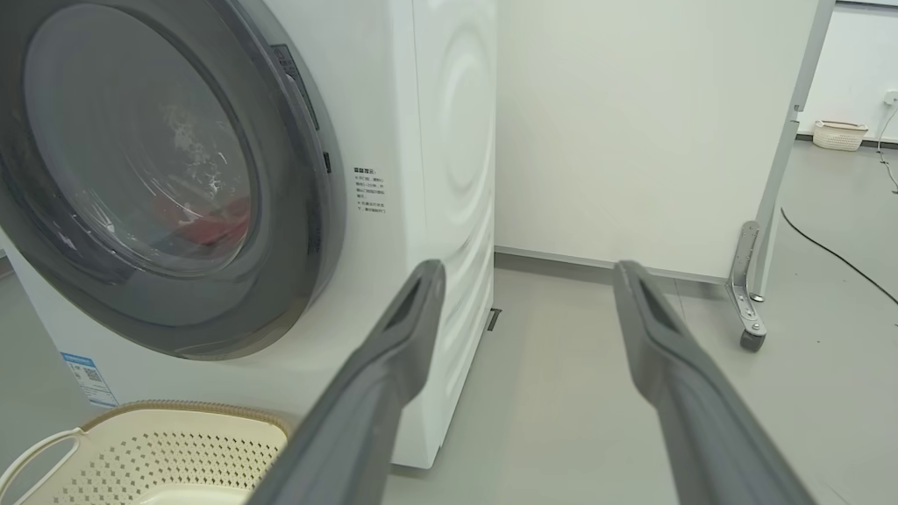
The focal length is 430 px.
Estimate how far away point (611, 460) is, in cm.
67.0
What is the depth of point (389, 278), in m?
0.461
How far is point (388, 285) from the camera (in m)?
0.466
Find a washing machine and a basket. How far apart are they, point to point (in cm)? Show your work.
Washing machine: pixel (225, 73), depth: about 35.5 cm
Basket: pixel (837, 136), depth: about 275.1 cm
Difference across the image: about 248.2 cm
Depth difference = 275.1 - 35.5 = 239.6 cm
Total distance = sqrt(difference across the image^2 + depth difference^2) = sqrt(248.2^2 + 239.6^2) = 345.0 cm
